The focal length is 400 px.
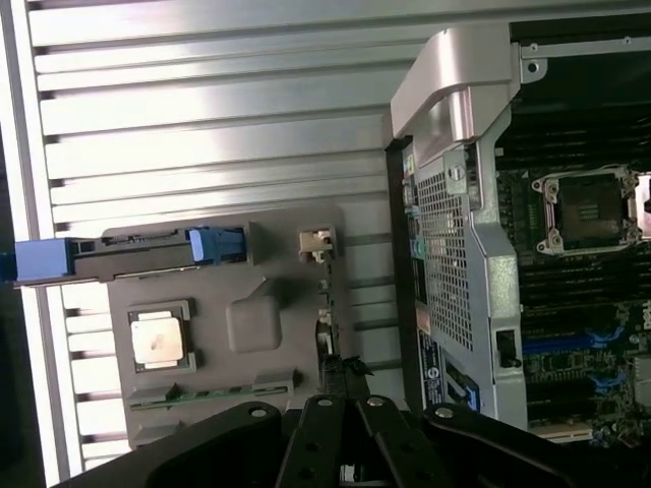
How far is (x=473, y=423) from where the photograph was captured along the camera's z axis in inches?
3.81

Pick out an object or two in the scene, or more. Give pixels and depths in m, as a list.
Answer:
- gpu (326, 316): 0.297 m

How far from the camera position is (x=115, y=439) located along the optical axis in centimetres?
37.4

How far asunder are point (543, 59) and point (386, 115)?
0.15 m

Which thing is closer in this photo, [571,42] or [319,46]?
[571,42]

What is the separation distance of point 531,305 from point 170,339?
1.056 feet

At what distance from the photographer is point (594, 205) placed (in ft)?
1.18

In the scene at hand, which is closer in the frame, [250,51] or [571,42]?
[571,42]

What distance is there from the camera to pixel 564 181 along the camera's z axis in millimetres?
357

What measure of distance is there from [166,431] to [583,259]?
40.4 centimetres

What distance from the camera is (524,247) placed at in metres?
0.36

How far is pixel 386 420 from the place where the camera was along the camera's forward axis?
97 mm

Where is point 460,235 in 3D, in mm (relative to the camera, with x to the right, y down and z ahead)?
(81, -8, 238)

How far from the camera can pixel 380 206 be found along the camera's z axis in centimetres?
37.5

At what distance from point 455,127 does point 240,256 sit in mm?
185

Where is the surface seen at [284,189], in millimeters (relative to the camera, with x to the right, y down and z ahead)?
(-37, -55, 372)

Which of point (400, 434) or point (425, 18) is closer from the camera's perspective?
point (400, 434)

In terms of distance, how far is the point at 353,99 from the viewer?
0.37m
